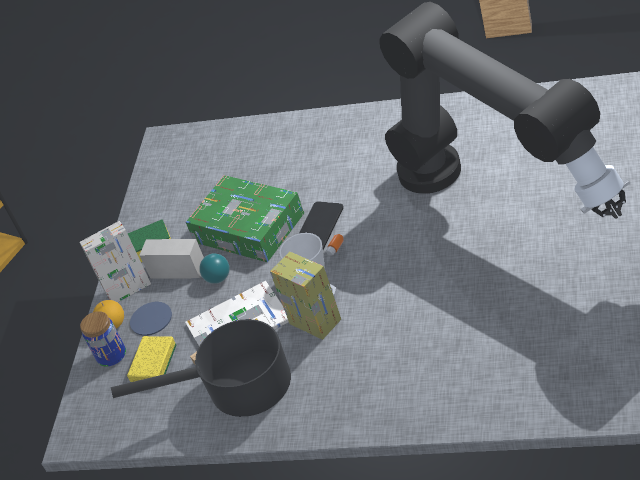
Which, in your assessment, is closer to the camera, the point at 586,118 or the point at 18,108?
the point at 586,118

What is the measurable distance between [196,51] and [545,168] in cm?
207.5

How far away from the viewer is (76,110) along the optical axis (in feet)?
14.95

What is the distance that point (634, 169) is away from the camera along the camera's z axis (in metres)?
2.78

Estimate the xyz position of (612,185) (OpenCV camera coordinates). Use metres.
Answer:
(0.533, -0.099, 2.407)

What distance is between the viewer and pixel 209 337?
8.525 ft

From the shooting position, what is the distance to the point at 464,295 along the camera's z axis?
264.2 cm

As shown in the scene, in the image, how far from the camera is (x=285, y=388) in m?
2.57

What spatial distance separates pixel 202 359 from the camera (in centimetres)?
259.0

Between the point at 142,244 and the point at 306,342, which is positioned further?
the point at 142,244

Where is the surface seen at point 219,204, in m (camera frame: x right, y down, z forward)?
(-0.222, -0.078, 2.915)

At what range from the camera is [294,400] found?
100.51 inches

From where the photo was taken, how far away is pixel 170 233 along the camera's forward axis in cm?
298.6

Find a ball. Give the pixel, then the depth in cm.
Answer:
[214,268], 279.0 cm

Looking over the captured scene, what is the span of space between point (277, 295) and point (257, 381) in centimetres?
31.4

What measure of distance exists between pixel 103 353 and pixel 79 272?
4.240ft

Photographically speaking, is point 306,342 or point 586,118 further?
point 306,342

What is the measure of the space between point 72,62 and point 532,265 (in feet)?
8.50

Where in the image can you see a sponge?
[151,357]
